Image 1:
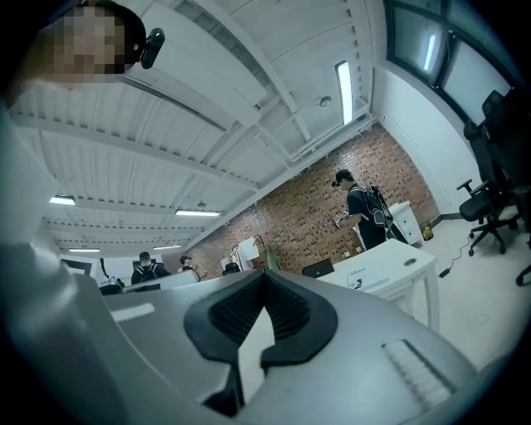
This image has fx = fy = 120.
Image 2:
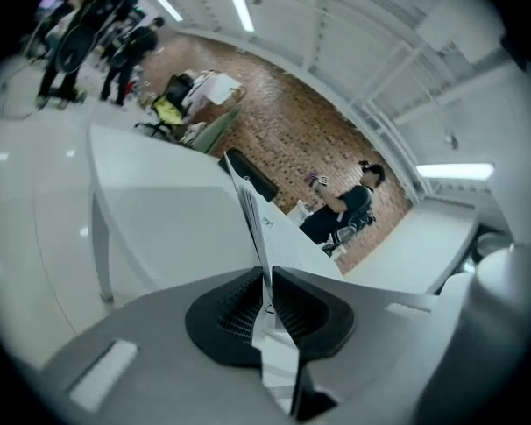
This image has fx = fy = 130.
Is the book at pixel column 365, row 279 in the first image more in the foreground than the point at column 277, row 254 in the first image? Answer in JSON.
{"value": true}
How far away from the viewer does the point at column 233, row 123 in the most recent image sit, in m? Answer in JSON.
{"value_m": 2.07}
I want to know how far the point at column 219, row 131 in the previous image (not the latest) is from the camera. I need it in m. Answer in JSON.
{"value_m": 1.64}
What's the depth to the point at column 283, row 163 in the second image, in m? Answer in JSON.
{"value_m": 2.10}
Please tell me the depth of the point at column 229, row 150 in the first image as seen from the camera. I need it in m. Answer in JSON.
{"value_m": 2.06}
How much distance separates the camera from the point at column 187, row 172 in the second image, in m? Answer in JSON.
{"value_m": 0.26}
